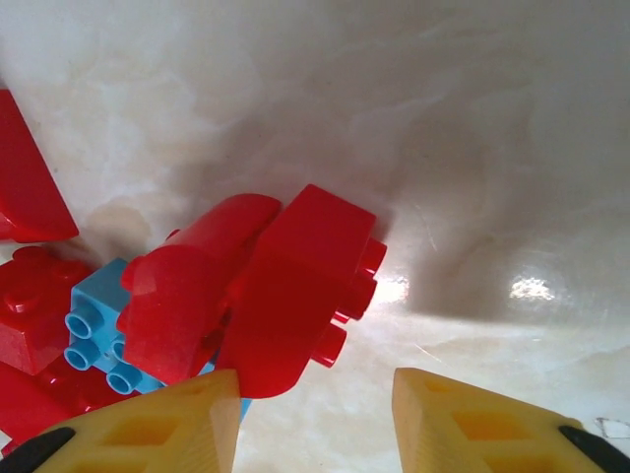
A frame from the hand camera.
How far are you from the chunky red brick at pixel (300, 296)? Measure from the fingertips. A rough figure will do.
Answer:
Roughly 3 centimetres
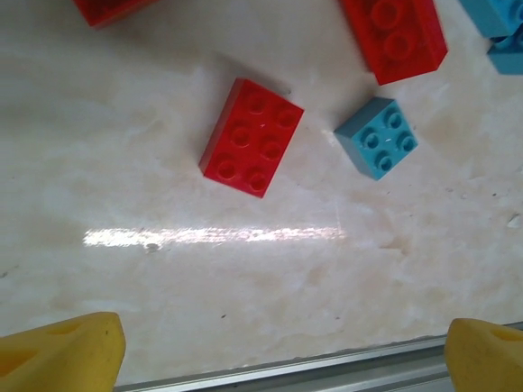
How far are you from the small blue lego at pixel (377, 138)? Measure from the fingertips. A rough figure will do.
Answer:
Roughly 12 centimetres
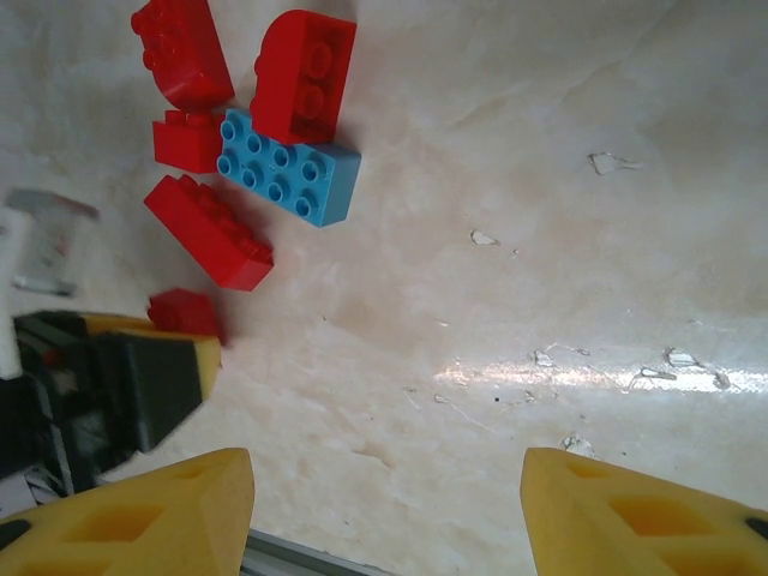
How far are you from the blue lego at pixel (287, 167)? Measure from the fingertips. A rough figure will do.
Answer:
Roughly 14 centimetres
